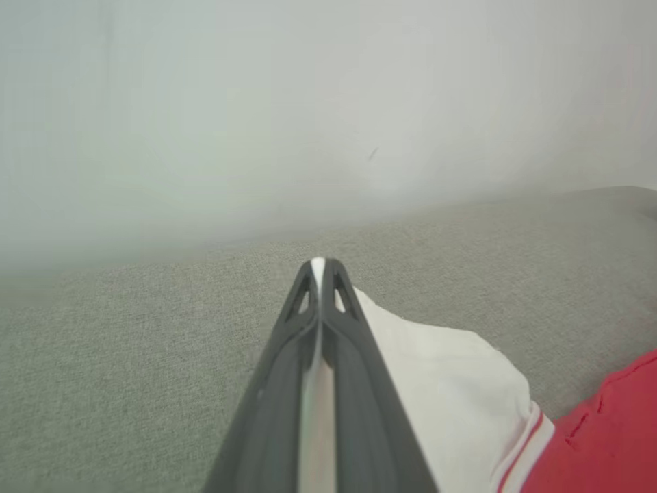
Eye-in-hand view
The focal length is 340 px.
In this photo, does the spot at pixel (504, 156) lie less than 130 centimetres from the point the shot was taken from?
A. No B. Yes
B
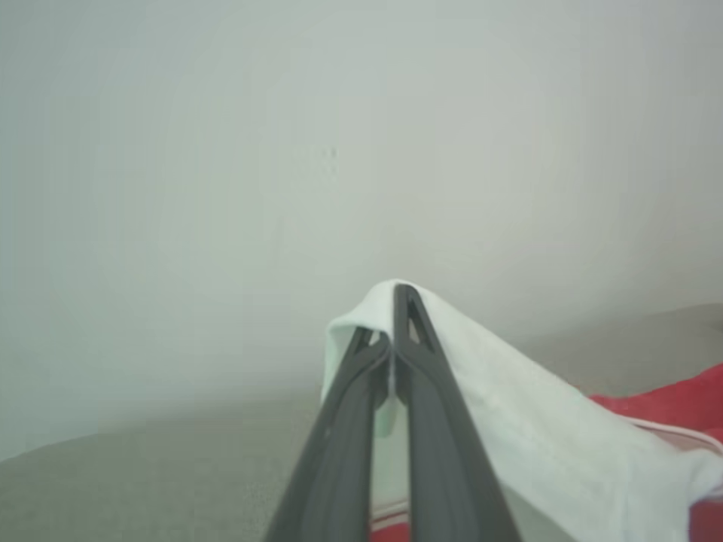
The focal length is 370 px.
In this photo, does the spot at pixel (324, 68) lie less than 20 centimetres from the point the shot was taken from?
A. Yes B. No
B
